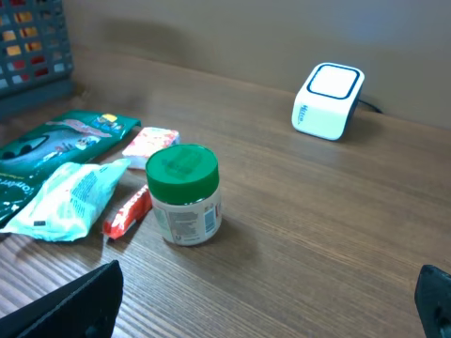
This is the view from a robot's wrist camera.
Consider the mint wrapper @ 75,137. Is the green cap @ 181,167 to its right or its left in the image? Right
Is the green cap @ 181,167 less than 0.03 m wide from edge to edge? True or false? False
Which way does the mint wrapper @ 75,137 need to move relative to the camera to reach the green cap @ 181,167, farther or closer? Closer
